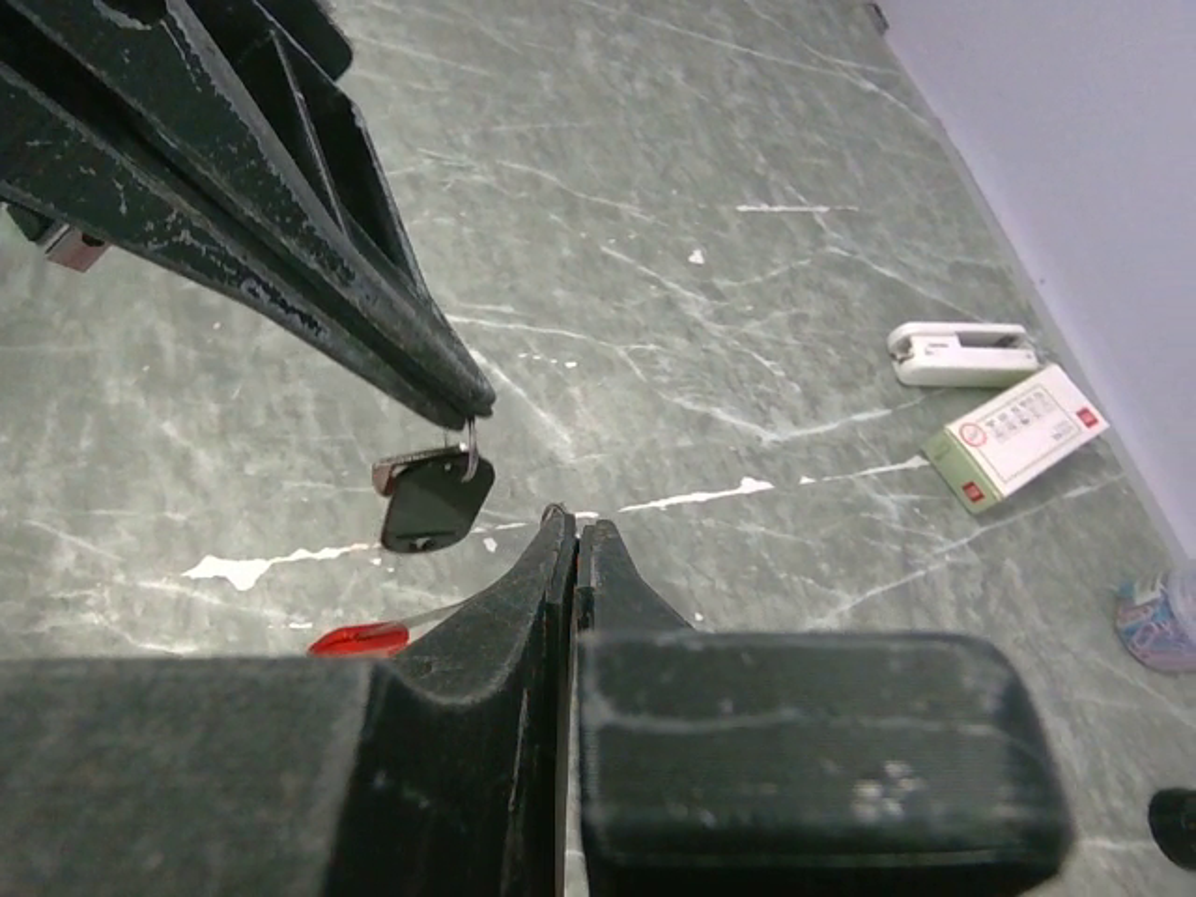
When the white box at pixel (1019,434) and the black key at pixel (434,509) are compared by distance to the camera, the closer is the black key.
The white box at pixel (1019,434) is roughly 2 inches across.
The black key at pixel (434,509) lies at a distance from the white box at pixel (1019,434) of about 17 inches.
